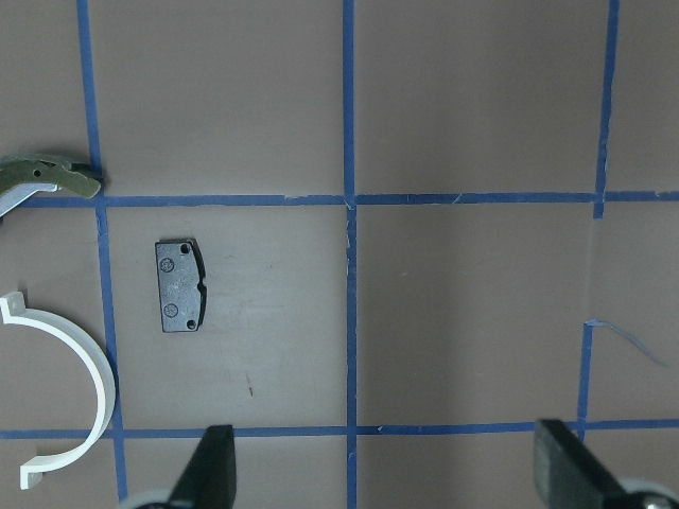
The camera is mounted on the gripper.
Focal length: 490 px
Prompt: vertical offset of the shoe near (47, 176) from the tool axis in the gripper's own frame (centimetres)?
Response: Up 9.7 cm

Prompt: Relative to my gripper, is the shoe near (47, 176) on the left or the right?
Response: Left

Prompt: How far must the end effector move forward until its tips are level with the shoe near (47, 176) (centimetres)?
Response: 29.7 cm

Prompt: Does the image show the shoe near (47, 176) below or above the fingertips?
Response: Above

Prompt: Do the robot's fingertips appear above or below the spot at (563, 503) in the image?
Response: Above

